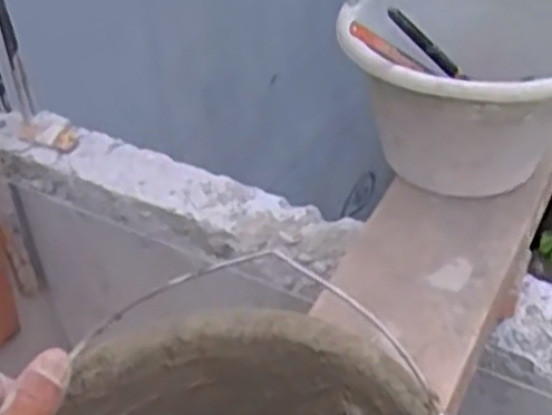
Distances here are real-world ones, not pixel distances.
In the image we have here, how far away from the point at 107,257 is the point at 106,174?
19.3cm

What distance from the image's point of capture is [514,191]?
79.0cm

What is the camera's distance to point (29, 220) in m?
1.08

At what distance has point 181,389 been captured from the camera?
509 millimetres

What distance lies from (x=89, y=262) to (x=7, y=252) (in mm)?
115

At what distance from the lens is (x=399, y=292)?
708 millimetres

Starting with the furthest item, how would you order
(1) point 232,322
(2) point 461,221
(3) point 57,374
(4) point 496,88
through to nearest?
(2) point 461,221 > (4) point 496,88 > (1) point 232,322 > (3) point 57,374

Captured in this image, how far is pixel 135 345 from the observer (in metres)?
0.48

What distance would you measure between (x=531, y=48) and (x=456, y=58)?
0.08 metres

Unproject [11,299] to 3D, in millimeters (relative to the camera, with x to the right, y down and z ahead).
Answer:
(-373, 130, 1148)

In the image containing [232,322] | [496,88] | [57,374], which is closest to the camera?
[57,374]

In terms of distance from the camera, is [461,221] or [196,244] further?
[196,244]

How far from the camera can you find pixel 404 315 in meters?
0.69

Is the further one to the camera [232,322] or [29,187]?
[29,187]

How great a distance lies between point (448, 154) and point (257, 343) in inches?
13.19

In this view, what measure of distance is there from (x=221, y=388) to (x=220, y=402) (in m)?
0.01

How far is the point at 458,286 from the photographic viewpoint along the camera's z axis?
717 mm

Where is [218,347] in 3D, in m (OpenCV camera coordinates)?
(-0.035, 0.085, 0.497)

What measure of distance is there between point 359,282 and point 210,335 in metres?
0.25

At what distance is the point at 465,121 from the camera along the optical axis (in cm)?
71.5

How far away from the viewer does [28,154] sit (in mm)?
1059

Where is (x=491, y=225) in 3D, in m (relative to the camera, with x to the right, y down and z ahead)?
(0.201, 0.017, 0.760)

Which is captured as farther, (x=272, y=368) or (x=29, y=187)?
(x=29, y=187)
